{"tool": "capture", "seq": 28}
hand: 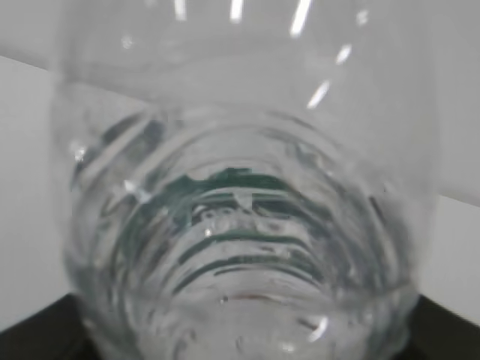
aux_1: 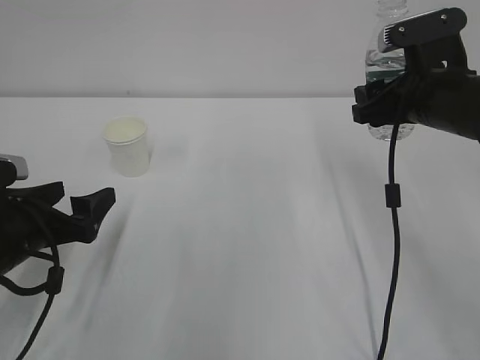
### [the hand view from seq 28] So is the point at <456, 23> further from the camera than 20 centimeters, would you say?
Yes.

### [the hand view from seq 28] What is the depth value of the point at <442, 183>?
44.3 centimeters.

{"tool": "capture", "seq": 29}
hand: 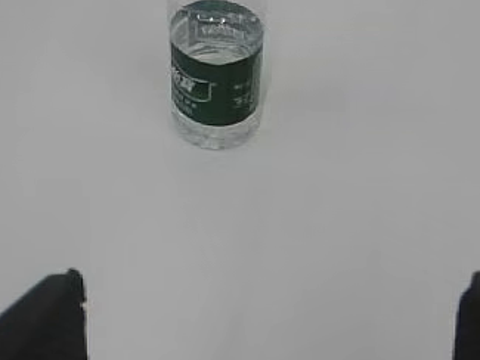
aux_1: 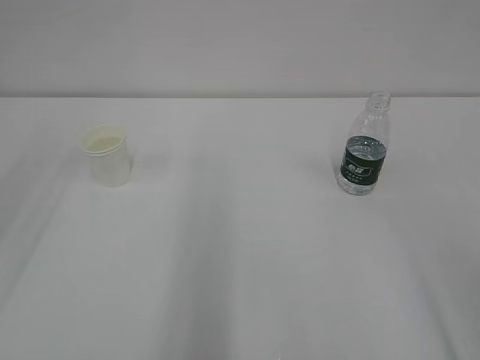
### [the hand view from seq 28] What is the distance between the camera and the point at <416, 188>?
Maybe 41.5 centimeters.

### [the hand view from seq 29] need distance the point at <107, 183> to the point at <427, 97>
Roughly 23.6 centimeters in a straight line.

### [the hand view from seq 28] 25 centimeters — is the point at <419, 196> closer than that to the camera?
No.

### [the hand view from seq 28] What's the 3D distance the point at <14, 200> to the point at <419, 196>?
Looks like 41.2 centimeters.

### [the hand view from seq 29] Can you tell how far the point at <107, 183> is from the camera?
Roughly 45.8 centimeters from the viewpoint.

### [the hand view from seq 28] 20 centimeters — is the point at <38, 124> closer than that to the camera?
No.

